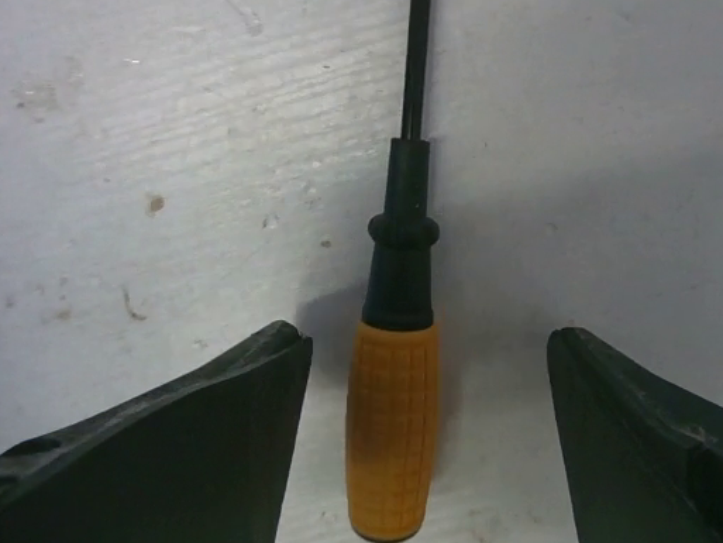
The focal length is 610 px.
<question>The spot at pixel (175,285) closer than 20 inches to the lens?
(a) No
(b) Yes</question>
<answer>b</answer>
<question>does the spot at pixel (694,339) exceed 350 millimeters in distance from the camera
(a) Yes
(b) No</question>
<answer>b</answer>
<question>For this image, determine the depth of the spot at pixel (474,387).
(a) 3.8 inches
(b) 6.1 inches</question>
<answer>b</answer>
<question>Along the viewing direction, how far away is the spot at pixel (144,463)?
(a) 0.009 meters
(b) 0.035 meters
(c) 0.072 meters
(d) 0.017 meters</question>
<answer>c</answer>
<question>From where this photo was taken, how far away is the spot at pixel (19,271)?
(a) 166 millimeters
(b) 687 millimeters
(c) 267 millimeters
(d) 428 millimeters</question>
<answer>a</answer>
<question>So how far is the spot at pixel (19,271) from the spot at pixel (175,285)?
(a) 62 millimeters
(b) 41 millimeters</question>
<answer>b</answer>
